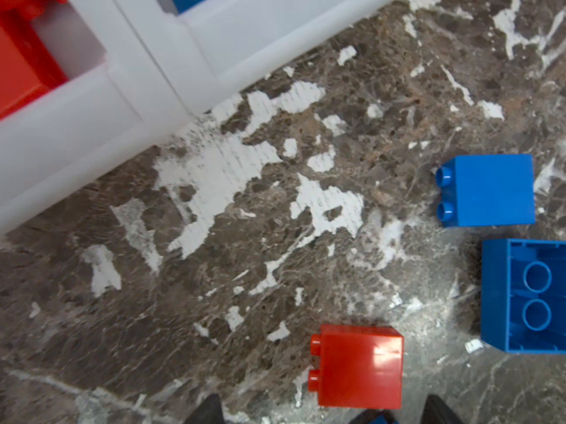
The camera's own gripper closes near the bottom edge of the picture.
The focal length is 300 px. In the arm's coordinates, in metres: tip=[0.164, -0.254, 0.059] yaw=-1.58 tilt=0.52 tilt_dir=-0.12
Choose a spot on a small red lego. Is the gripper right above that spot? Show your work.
Small red lego: at (356, 380)
Spot straight below the gripper: (311, 364)
Gap right in the image: about 0.020 m
Gap up in the image: about -0.006 m
Image right, in the arm's axes = (cos(yaw), sin(yaw)) = (cos(-1.58), sin(-1.58)) = (-0.009, -1.000)
Image up, in the arm's axes = (-sin(yaw), cos(yaw)) = (1.000, -0.009)
Move = gap right * image right + gap up * image up = 0.020 * (-0.009, -1.000) + (-0.006) * (1.000, -0.009) = (-0.006, -0.020) m
New position = tip + move = (0.164, -0.254) + (-0.006, -0.020) = (0.158, -0.274) m
Distance to move = sqrt((-0.006)^2 + (-0.020)^2) = 0.021 m
Lined up (within 0.02 m)? 0.021 >= 0.02, so no
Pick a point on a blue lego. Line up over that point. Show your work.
Blue lego: at (528, 269)
Spot straight below the gripper: (311, 364)
Gap right in the image: about 0.099 m
Gap up in the image: about 0.041 m
Image right, in the arm's axes = (cos(yaw), sin(yaw)) = (cos(-1.58), sin(-1.58)) = (-0.009, -1.000)
Image up, in the arm's axes = (-sin(yaw), cos(yaw)) = (1.000, -0.009)
Move = gap right * image right + gap up * image up = 0.099 * (-0.009, -1.000) + 0.041 * (1.000, -0.009) = (0.040, -0.099) m
New position = tip + move = (0.164, -0.254) + (0.040, -0.099) = (0.204, -0.353) m
Distance to move = sqrt(0.040^2 + (-0.099)^2) = 0.107 m
Already lined up (within 0.02 m)? 0.107 >= 0.02, so no
